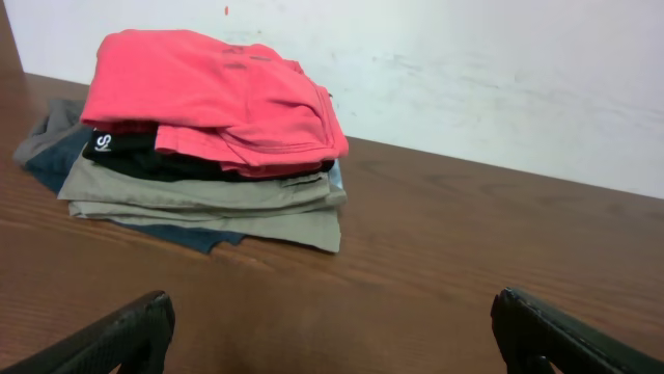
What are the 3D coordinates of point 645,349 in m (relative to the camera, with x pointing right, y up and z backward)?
(0.301, -0.157, -0.324)

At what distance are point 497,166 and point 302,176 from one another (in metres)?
0.442

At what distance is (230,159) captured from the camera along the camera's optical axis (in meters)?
0.300

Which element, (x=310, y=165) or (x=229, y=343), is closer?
(x=229, y=343)

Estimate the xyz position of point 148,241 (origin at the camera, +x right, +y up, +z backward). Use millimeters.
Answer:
(-176, -51, -317)

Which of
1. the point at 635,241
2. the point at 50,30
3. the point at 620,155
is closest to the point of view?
the point at 635,241

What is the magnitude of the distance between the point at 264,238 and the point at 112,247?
136 millimetres

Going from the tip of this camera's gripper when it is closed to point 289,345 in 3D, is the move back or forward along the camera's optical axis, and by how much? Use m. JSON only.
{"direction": "forward", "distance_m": 0.163}

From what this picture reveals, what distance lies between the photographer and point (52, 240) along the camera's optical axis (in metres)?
0.296

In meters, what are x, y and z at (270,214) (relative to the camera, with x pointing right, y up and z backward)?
(-0.064, -0.027, -0.338)

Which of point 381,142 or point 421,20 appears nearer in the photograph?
point 421,20

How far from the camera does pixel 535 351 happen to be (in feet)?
0.257

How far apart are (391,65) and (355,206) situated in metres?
0.253

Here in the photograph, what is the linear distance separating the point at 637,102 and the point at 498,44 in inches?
10.41

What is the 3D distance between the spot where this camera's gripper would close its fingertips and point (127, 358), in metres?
0.050

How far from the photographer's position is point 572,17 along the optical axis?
19.36 inches

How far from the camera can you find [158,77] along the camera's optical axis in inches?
11.52

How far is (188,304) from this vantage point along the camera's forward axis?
0.270m

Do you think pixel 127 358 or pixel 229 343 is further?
pixel 229 343

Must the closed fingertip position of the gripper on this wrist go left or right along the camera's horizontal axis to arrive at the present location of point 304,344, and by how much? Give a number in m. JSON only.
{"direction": "left", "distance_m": 0.022}

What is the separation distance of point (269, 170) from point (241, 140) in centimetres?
4.5

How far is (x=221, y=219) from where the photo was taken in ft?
1.110

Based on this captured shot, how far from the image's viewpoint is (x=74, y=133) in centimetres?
36.8

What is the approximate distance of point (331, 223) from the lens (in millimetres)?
358

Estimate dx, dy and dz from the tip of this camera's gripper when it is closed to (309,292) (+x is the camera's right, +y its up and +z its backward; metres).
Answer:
(-0.021, -0.061, -0.209)

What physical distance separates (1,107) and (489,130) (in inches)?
29.47

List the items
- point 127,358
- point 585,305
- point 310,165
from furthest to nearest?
point 585,305 > point 310,165 > point 127,358
